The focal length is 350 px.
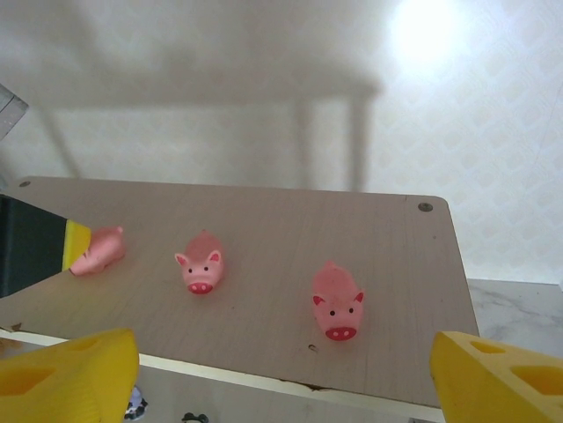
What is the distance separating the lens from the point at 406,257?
0.861 feet

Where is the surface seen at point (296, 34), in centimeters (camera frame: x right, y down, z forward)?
(2.0, -24.1, 46.4)

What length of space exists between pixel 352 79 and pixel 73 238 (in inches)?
16.01

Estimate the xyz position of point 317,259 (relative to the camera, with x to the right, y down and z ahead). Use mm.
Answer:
(28, 35, 270)

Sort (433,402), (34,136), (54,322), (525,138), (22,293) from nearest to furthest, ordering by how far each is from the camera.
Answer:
(433,402) → (54,322) → (22,293) → (525,138) → (34,136)

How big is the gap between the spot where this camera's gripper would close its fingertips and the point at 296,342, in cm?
12.8

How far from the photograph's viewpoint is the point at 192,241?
26.5 centimetres

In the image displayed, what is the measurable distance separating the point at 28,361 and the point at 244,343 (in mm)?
156

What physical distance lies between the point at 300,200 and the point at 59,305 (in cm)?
21.8

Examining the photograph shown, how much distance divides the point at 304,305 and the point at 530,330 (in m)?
0.549

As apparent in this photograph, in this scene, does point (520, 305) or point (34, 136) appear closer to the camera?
point (520, 305)

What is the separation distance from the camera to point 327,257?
27.1 centimetres

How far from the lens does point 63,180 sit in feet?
1.382

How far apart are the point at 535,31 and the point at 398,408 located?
0.469 meters

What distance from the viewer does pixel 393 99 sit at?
1.624 feet

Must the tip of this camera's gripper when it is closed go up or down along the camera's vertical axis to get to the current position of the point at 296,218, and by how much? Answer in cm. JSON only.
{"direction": "up", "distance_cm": 3.3}

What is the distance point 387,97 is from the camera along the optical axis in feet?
1.622

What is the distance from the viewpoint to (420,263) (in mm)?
256

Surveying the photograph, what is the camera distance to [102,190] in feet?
1.287

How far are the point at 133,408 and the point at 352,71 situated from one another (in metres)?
0.536

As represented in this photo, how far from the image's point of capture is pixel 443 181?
561 mm

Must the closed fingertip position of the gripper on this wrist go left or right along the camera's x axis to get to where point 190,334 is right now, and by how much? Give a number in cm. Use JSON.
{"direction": "left", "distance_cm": 6.0}

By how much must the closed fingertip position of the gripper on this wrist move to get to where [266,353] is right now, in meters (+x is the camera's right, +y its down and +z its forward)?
(-0.010, 0.049, 0.117)

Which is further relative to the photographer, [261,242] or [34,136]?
[34,136]

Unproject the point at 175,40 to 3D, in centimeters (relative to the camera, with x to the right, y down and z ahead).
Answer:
(-15.3, -25.1, 49.6)

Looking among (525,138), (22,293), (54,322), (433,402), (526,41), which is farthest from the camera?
(525,138)
